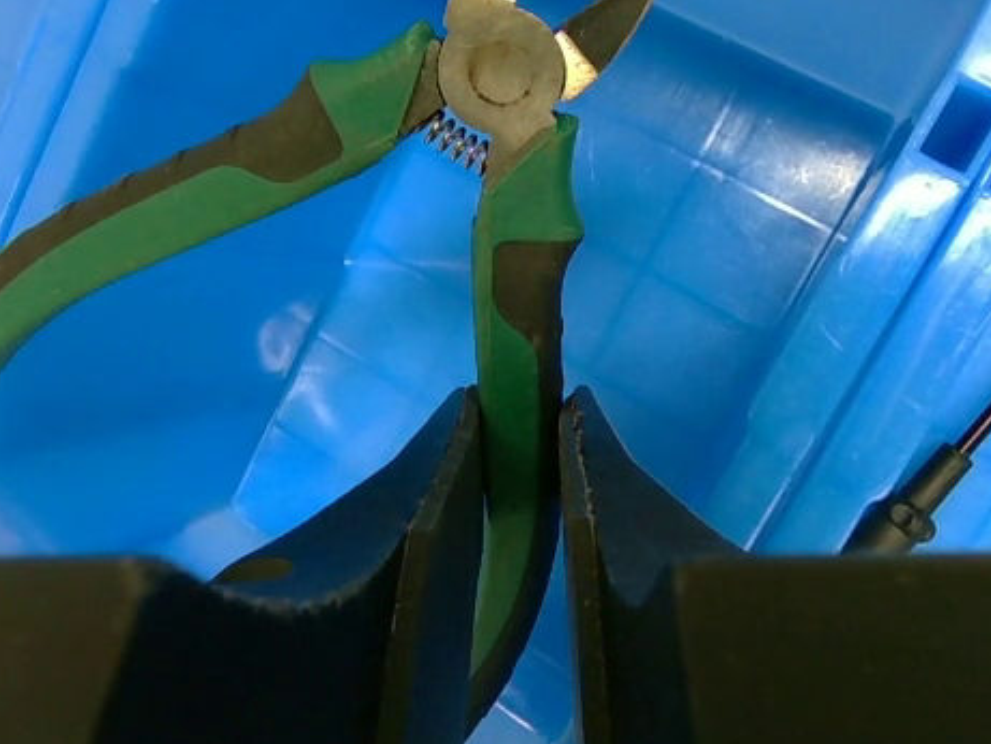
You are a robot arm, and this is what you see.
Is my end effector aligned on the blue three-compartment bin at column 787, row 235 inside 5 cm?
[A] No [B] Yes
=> [A]
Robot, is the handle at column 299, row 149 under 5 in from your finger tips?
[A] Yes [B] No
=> [A]
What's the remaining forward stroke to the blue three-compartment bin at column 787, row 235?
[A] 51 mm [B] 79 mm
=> [B]
